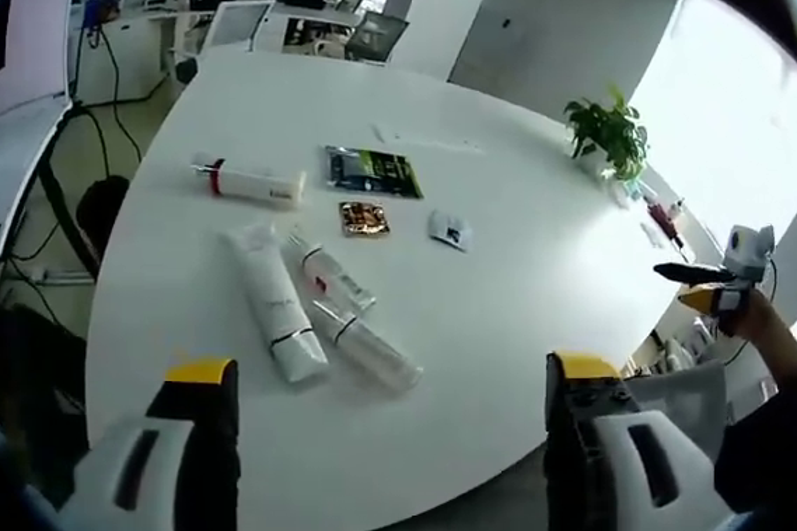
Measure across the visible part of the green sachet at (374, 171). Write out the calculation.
Real size ≈ 14.8 cm
Edge pixels: (328, 165), (414, 177)
Apparent size = sqrt((414 - 328)^2 + (177 - 165)^2) = 87 px
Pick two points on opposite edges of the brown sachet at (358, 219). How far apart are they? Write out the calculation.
Real size ≈ 6.3 cm
Edge pixels: (341, 219), (385, 219)
Apparent size = 385 - 341 = 44 px
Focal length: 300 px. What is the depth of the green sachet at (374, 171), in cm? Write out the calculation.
Depth = focal length * real size / apparent size = 300 * 14.8 / 87 = 51.0 cm
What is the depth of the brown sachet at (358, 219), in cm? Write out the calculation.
Depth = focal length * real size / apparent size = 300 * 6.3 / 44 = 43.0 cm
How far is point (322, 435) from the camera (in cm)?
19.9
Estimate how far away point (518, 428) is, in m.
0.243
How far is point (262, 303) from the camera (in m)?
0.246
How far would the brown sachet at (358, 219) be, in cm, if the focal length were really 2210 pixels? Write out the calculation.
Depth = focal length * real size / apparent size = 2210 * 6.3 / 44 = 316.4 cm
